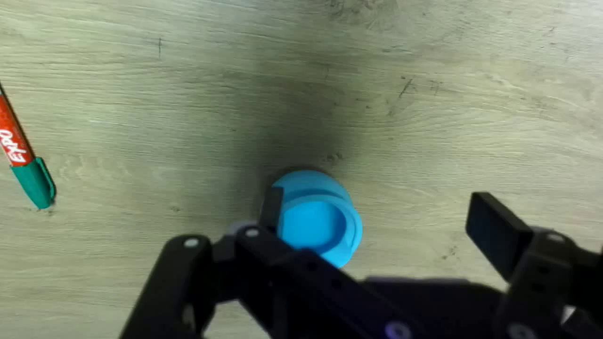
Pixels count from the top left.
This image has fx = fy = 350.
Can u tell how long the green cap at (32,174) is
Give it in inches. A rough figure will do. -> 2in
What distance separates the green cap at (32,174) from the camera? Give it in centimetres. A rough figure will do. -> 32cm
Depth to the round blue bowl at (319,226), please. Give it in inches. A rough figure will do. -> 15in
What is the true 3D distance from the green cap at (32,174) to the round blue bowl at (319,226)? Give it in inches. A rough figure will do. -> 11in
